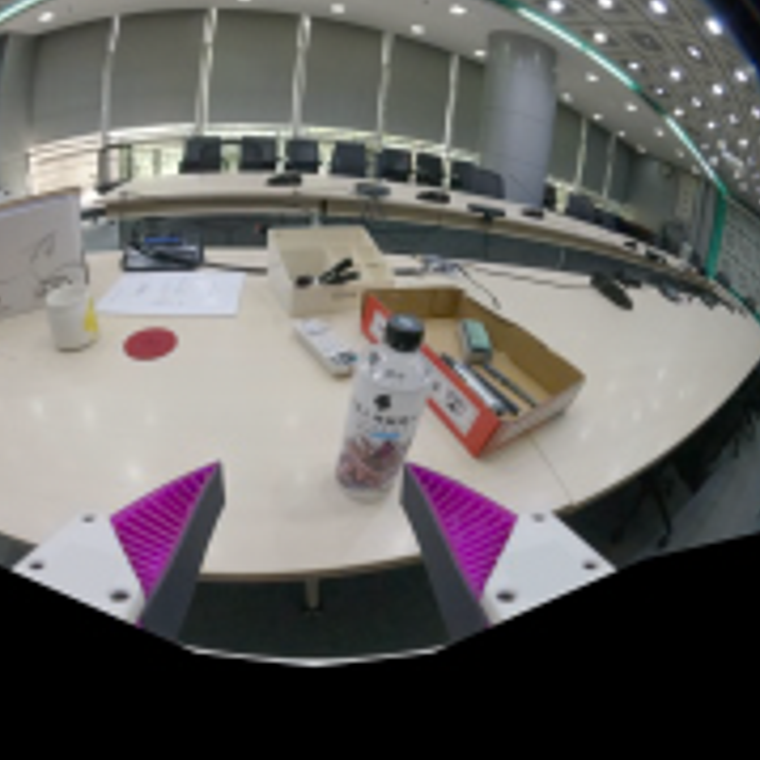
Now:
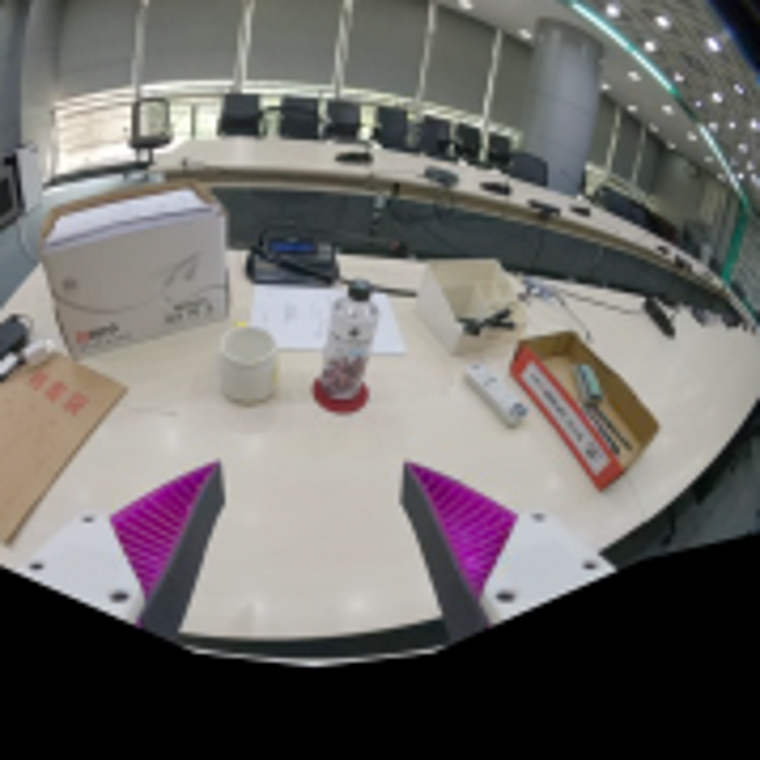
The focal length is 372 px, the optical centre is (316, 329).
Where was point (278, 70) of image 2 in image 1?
[238, 111]
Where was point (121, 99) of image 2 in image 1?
[88, 146]
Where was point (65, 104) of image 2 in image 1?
[37, 150]
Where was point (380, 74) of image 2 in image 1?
[337, 109]
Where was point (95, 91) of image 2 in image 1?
[65, 137]
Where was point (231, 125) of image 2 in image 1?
[191, 167]
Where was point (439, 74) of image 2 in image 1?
[397, 104]
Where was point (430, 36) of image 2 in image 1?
[386, 66]
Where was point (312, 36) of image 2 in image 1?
[269, 76]
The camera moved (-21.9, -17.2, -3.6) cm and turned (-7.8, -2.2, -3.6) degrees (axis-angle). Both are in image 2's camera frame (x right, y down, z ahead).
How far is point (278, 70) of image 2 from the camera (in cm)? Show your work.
Same point in image 1: (238, 111)
Lens distortion: too large to triangulate
Depth by eye: about 429.1 cm
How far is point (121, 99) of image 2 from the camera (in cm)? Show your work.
Same point in image 1: (88, 146)
Lens distortion: too large to triangulate
Depth by eye: about 382.1 cm
